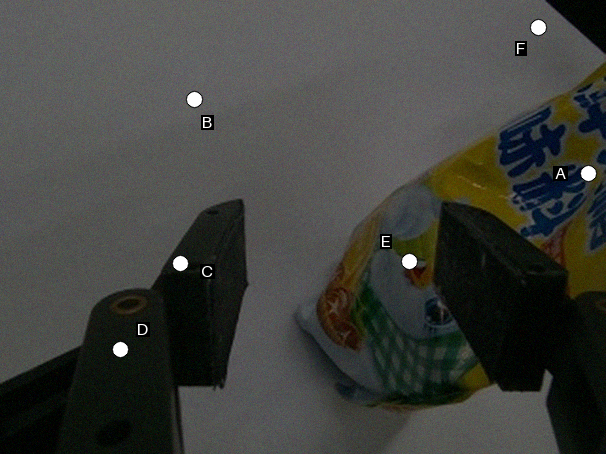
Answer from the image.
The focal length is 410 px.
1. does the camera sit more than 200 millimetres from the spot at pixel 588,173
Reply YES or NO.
NO
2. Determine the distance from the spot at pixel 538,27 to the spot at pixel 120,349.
580 millimetres
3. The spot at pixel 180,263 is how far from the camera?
76 millimetres
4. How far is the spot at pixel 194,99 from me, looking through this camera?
250 millimetres
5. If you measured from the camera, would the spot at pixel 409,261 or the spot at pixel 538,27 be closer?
The spot at pixel 409,261
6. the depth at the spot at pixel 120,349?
61 millimetres
